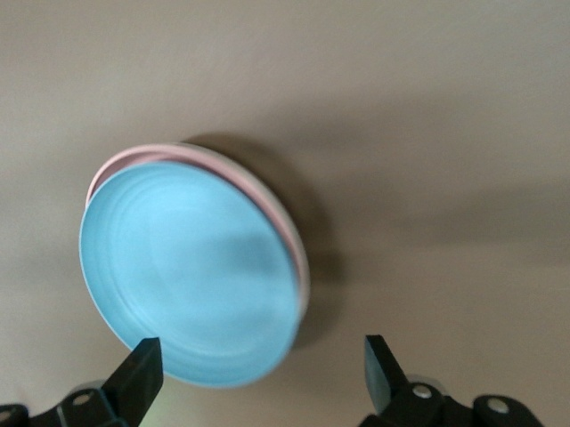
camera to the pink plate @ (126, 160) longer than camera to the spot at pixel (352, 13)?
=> yes
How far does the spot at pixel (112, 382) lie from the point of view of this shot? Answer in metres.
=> 0.115 meters
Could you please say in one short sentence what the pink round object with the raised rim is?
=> It is a round dish, like a plate or shallow bowl.
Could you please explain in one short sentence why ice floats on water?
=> Ice floats because it is less dense than liquid water.
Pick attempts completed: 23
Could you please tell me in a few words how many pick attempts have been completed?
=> 23 pick attempts
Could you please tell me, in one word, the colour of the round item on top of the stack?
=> Blue
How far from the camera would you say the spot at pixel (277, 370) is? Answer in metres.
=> 0.320 meters
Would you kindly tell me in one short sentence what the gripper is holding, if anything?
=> The gripper is open and isn't holding anything.
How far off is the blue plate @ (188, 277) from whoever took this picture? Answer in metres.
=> 0.289 meters
